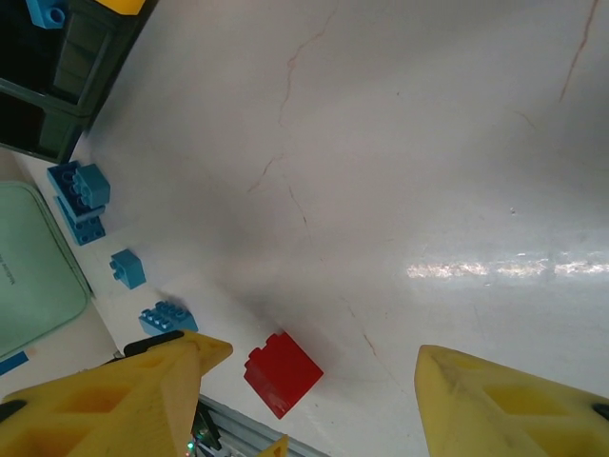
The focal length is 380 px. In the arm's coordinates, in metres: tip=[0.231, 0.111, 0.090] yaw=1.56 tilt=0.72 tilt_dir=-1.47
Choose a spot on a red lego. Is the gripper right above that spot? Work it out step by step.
Red lego: at (283, 373)
Where the gripper would land: (443, 235)
Error right in the picture ≈ -0.074 m
Error up in the picture ≈ -0.126 m
Picture right, in the arm's axes = (cos(yaw), sin(yaw)) = (cos(1.56), sin(1.56)) = (0.011, 1.000)
Picture up, in the arm's axes = (-sin(yaw), cos(yaw)) = (-1.000, 0.011)
Move = error right × picture right + error up × picture up = -0.074 × (0.011, 1.000) + (-0.126) × (-1.000, 0.011) = (0.125, -0.075) m
New position = tip + move = (0.231, 0.111) + (0.125, -0.075) = (0.356, 0.036) m
Distance to move = √(0.125² + (-0.075)²) = 0.146 m
Lined up (within 0.02 m)? 0.146 ≥ 0.02, so no
